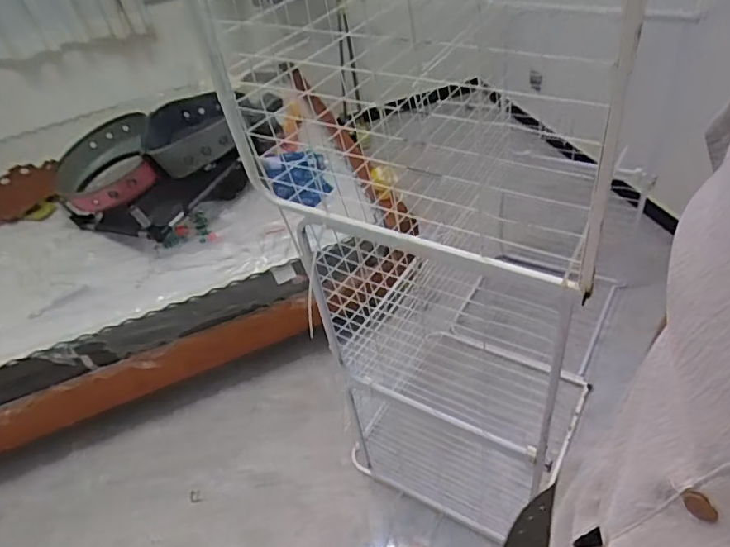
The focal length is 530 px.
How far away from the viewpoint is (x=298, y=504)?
1.554m

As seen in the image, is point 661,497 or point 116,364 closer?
point 661,497

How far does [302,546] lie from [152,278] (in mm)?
881

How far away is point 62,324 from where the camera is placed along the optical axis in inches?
60.40

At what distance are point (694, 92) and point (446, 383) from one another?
1142mm

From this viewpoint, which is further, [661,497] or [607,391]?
[607,391]

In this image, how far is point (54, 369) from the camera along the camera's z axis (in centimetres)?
155.0

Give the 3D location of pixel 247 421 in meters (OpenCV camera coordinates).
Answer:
(-0.381, 0.487, 1.766)

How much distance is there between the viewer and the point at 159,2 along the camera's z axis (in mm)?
2189

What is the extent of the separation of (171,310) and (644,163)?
4.754 feet

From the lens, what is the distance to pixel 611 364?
5.606 feet

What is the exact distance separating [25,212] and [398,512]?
159.9 cm

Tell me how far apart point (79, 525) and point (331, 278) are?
3.811 ft

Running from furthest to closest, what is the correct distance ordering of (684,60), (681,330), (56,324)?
(56,324) > (684,60) > (681,330)

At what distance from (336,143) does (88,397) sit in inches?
44.85

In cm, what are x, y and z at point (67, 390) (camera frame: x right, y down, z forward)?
(-84.9, 33.6, 158.7)

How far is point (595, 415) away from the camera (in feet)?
5.278

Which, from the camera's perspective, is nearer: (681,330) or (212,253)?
(681,330)

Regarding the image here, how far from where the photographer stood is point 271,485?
5.236 feet

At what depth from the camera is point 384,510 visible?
1522 mm

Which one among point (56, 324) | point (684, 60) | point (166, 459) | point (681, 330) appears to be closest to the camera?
point (681, 330)

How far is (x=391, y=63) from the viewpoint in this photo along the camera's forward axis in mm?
1098

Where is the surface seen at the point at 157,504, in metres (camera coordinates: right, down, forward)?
(-0.600, 0.673, 1.588)
